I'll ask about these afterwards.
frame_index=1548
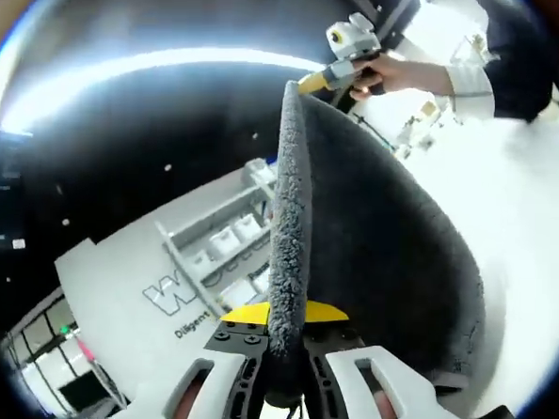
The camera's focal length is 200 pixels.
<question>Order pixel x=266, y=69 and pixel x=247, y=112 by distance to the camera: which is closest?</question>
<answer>pixel x=266, y=69</answer>
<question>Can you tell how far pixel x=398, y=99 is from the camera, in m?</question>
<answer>approx. 4.4 meters</answer>
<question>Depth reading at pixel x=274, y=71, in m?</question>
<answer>approx. 2.5 meters</answer>
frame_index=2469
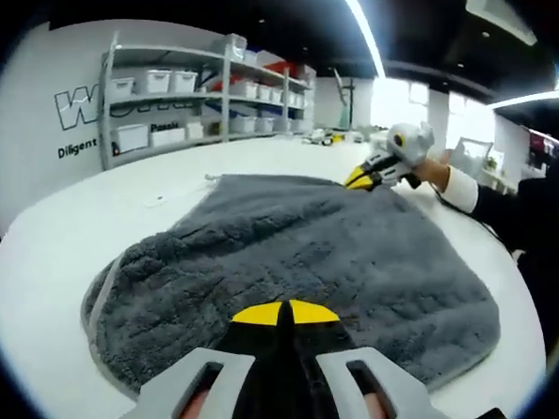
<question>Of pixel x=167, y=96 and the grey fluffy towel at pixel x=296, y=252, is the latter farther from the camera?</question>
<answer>no</answer>
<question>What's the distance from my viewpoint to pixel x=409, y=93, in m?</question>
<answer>approx. 4.2 meters</answer>
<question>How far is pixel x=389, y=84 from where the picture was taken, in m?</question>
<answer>approx. 4.5 meters</answer>
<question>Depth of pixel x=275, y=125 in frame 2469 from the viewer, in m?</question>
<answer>approx. 3.8 meters</answer>
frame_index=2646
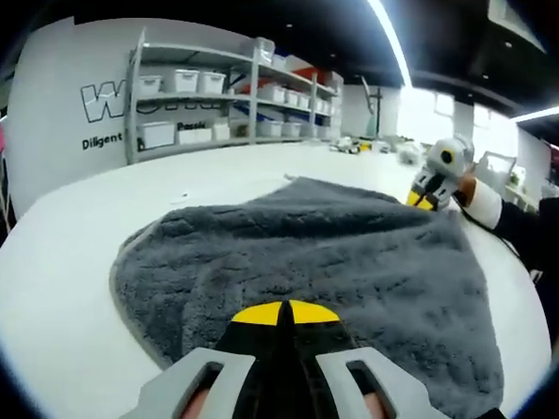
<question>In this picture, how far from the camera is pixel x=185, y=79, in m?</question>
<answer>approx. 1.5 meters</answer>
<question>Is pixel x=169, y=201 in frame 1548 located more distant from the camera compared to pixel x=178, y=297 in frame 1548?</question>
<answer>yes</answer>
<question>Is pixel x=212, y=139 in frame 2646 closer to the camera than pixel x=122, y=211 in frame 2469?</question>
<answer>no</answer>
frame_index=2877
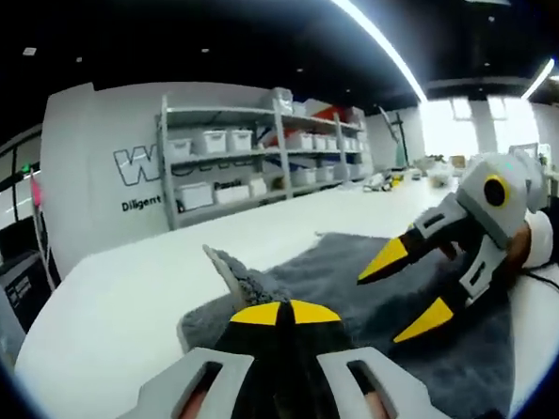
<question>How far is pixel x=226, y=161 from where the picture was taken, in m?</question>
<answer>approx. 2.8 meters</answer>
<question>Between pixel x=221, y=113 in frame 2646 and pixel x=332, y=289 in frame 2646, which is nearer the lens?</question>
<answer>pixel x=332, y=289 in frame 2646</answer>
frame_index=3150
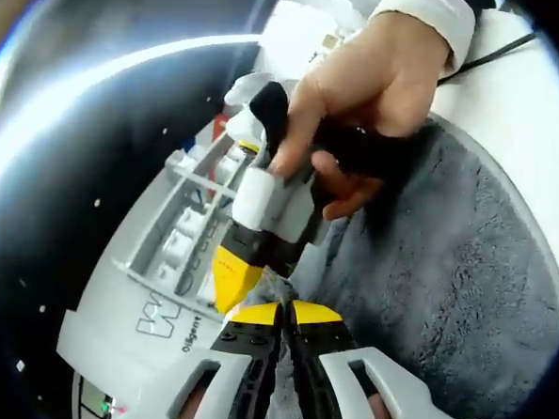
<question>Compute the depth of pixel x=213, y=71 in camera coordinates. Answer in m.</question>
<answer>approx. 3.3 meters</answer>
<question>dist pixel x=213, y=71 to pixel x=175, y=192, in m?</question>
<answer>approx. 2.9 meters</answer>
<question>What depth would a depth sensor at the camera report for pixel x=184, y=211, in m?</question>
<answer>approx. 2.9 meters</answer>
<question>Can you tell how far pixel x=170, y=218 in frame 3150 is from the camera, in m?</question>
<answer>approx. 2.6 meters</answer>
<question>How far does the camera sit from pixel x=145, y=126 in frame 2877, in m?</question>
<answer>approx. 2.0 meters</answer>
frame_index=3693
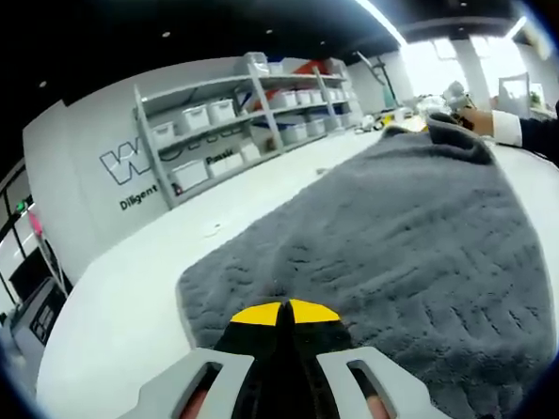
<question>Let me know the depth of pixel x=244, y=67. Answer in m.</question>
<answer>approx. 2.3 meters</answer>
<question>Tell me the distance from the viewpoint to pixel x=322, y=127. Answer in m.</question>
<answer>approx. 3.4 meters</answer>
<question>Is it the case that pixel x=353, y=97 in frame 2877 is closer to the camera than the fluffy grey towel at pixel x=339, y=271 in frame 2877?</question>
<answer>no</answer>
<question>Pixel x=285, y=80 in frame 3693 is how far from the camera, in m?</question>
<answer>approx. 2.8 meters</answer>
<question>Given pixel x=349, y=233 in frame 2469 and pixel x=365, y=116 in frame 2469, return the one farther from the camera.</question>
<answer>pixel x=365, y=116 in frame 2469</answer>
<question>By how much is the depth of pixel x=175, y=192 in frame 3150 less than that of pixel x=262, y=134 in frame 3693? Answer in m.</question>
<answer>0.8 meters</answer>
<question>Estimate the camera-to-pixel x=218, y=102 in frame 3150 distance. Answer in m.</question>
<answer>approx. 4.4 meters</answer>
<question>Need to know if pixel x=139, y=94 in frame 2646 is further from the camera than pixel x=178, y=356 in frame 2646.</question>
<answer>yes</answer>
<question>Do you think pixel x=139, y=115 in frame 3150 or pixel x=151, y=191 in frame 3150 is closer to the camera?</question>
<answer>pixel x=139, y=115 in frame 3150</answer>
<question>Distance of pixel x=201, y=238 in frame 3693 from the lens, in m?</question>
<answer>approx. 0.3 meters</answer>
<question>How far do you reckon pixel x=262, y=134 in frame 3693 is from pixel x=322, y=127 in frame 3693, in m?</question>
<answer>approx. 1.2 meters</answer>
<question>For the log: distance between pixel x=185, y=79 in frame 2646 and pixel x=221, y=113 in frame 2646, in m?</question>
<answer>approx. 1.2 meters</answer>
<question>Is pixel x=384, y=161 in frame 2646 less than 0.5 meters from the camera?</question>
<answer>no</answer>
